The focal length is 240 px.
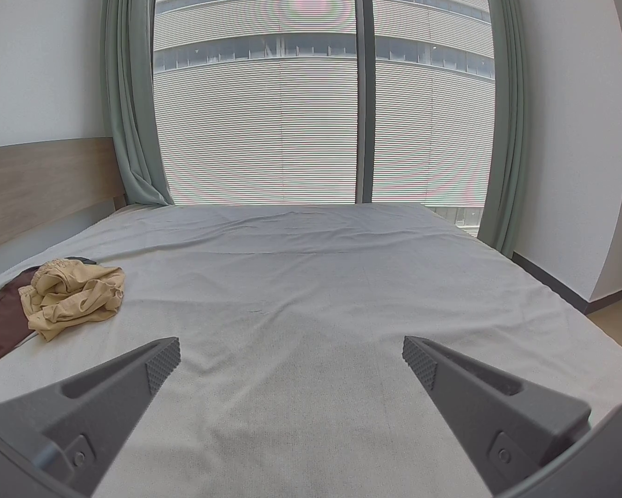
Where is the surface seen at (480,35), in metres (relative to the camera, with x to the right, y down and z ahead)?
(1.188, -1.369, 1.043)

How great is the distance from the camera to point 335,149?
4.774 feet

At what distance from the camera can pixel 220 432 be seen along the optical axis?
0.285 m

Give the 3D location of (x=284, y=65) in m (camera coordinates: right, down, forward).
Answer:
(-0.144, -1.102, 1.198)

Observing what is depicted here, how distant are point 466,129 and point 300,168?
1.138m

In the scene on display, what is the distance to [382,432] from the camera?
29.1cm

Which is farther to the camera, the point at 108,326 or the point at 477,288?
the point at 477,288

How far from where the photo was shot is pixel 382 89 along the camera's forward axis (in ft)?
3.974

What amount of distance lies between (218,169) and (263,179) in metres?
0.301

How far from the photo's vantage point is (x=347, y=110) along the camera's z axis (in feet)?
4.468

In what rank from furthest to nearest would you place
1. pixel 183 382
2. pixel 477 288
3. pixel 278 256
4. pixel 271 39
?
1. pixel 271 39
2. pixel 278 256
3. pixel 477 288
4. pixel 183 382

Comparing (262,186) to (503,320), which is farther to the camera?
(262,186)

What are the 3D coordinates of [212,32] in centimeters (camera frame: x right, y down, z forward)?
(-58.6, -131.6, 104.5)

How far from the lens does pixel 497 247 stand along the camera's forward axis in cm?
145.1

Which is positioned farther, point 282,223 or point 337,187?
point 337,187

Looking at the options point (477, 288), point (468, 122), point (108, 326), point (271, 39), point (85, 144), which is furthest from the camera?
point (468, 122)

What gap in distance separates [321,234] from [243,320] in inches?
21.44

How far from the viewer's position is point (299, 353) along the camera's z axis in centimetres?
42.9

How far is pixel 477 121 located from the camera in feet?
4.224

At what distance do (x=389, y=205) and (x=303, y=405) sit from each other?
1263 mm

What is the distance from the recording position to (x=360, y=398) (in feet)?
1.124

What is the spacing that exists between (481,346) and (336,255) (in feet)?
1.626

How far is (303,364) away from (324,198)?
1289 millimetres
